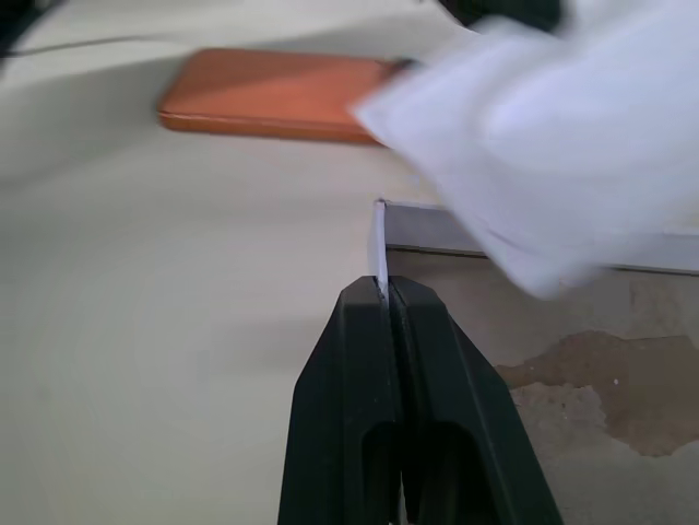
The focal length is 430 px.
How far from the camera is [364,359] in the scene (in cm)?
6.5

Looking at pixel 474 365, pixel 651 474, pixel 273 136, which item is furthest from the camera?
pixel 273 136

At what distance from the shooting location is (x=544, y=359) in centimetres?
11.7

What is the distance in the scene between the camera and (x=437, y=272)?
0.124 metres

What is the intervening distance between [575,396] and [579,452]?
1.4cm

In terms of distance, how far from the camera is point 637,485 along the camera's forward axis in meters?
0.101

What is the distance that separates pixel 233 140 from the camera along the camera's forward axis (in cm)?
22.5

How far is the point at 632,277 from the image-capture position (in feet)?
0.432

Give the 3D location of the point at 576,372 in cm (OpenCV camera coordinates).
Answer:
(6.2, 2.9, 11.4)

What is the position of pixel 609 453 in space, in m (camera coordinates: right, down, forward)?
(0.066, 0.047, 0.105)

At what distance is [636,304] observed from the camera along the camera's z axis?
12.8 centimetres

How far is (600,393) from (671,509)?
1.09 inches

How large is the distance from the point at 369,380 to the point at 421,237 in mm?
74

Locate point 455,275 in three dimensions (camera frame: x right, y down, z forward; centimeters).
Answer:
(3.3, 0.4, 12.6)

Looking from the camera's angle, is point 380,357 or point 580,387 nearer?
point 380,357

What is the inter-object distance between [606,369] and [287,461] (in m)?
0.099

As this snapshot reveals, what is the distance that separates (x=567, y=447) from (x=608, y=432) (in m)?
0.013

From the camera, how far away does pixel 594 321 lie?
0.123 meters

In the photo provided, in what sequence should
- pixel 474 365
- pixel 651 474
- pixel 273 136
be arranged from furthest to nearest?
pixel 273 136
pixel 651 474
pixel 474 365

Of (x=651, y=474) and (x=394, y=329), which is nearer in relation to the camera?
(x=394, y=329)

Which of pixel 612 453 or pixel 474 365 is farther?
pixel 612 453

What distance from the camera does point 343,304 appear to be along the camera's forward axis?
79mm

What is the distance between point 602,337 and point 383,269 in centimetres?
7.0
